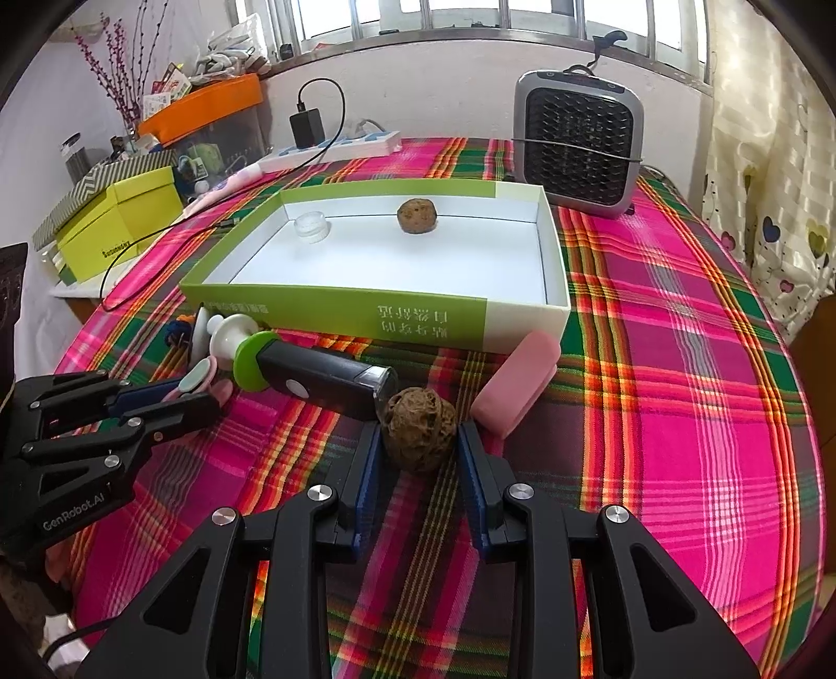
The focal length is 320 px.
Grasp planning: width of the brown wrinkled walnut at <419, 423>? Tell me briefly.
Probably around 0.026 m.
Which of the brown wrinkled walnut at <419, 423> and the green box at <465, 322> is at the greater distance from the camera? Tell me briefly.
Probably the green box.
